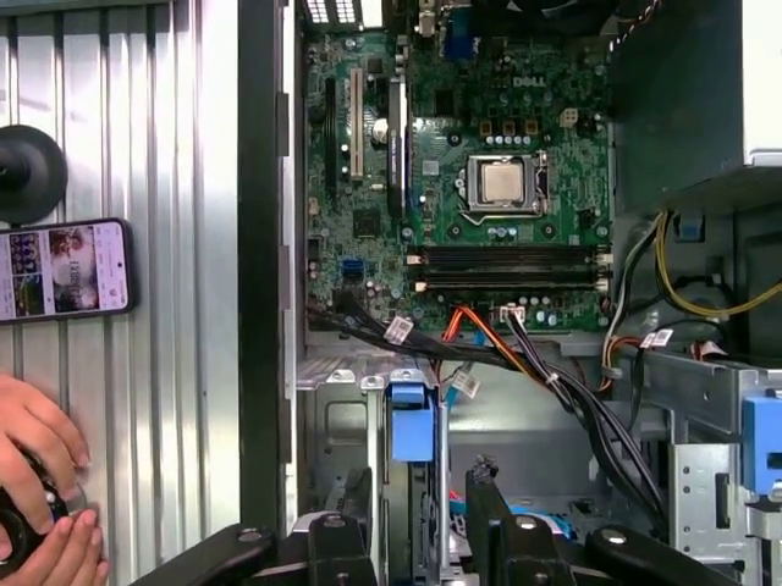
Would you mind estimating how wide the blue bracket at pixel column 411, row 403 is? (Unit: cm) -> 2.2 cm, roughly.
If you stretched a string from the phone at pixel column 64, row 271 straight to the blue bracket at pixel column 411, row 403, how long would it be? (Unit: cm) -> My estimate is 32.6 cm.
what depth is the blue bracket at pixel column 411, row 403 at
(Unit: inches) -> Close to 9.9 in.
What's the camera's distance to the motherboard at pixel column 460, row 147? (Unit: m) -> Estimated at 0.388 m.
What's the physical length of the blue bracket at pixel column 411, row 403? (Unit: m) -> That's around 0.040 m.
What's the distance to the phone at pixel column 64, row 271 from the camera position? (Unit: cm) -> That's 39.6 cm.
